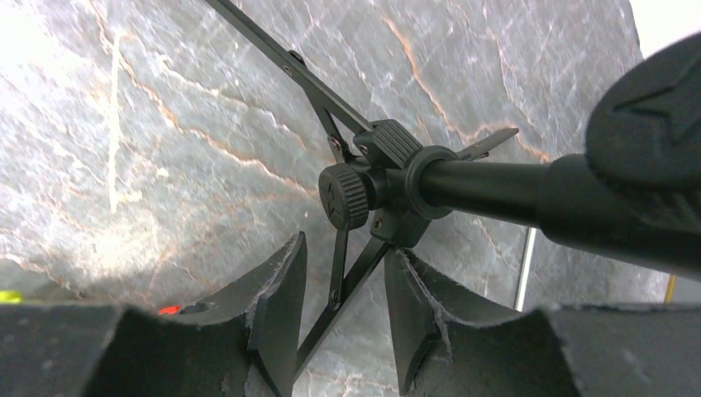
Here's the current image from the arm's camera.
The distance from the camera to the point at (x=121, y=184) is 14 cm.
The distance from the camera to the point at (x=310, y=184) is 17 cm.
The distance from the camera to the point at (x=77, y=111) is 13 cm.
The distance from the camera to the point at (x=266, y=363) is 7 cm.
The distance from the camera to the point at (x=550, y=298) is 25 cm.
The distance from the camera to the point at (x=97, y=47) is 13 cm.
